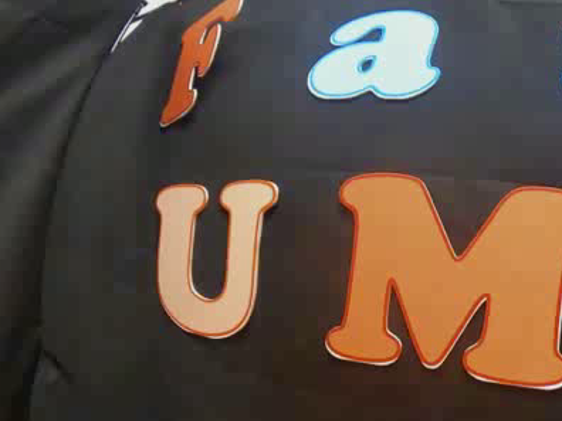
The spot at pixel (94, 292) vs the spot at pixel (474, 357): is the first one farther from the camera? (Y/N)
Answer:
Y
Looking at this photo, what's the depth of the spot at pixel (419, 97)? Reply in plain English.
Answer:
Somewhere near 66.6cm.
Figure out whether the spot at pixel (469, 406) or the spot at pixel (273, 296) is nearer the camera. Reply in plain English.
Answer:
That's the spot at pixel (469, 406).
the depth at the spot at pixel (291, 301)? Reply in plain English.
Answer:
The depth is 68.9cm.
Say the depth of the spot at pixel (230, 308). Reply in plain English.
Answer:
The depth is 75.0cm.
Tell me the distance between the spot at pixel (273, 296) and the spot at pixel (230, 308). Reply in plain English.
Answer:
Estimated: 9.0cm.
